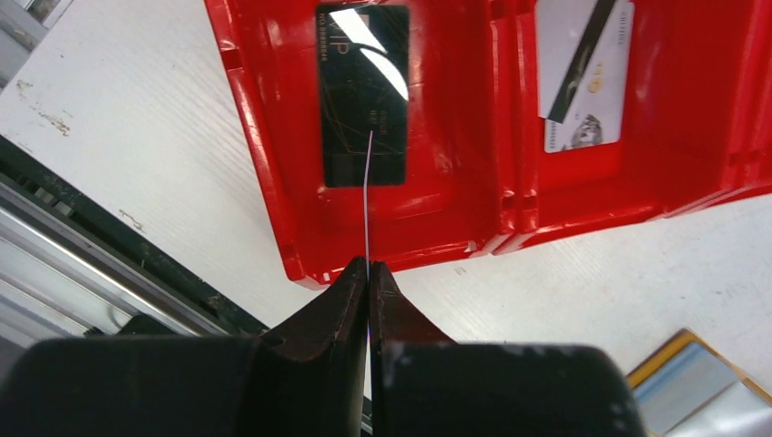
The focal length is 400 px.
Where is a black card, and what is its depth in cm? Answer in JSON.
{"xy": [362, 91], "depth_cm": 23.8}
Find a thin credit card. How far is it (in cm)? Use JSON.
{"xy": [366, 215], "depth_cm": 26.9}
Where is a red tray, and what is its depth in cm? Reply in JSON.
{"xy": [264, 164], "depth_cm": 17.7}
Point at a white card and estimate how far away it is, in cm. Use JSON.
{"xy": [583, 73], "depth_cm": 24.7}
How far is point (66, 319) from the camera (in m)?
0.281
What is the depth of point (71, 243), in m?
0.264
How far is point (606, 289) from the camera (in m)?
0.328
